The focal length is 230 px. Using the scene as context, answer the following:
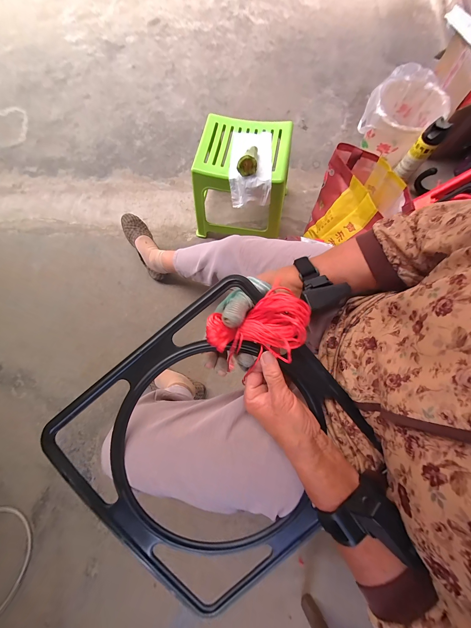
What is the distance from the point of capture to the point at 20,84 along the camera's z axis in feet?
3.706

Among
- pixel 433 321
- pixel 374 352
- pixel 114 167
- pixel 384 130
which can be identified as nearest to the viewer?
pixel 433 321

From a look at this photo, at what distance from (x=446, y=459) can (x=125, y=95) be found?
160.8cm

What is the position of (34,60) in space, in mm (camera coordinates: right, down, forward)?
(-1041, -1316, 1168)

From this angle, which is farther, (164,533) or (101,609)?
(101,609)

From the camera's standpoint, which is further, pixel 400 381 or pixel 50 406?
pixel 50 406

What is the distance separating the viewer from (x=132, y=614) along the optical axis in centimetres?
74.2

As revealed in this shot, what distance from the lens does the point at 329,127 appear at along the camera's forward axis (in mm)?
999

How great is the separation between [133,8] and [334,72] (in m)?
1.156

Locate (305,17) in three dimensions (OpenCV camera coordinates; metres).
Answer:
(0.327, -1.394, 1.058)

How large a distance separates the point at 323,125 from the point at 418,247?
3.492 ft

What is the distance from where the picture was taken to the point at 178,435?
0.287 m

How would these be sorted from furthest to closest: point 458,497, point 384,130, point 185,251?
point 384,130 > point 185,251 > point 458,497

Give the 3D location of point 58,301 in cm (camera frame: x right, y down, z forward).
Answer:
(-70.0, -5.0, 88.9)

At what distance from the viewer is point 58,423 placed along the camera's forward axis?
0.272 metres

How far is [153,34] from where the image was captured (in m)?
1.142

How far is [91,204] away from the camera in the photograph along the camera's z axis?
979 mm

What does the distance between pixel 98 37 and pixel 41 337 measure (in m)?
1.532

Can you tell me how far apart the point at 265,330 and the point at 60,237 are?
105.7cm

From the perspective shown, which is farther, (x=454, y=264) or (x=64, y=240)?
(x=64, y=240)

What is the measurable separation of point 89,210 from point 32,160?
42.0cm

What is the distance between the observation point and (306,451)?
25.0 centimetres

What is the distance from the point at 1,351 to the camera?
83.5cm
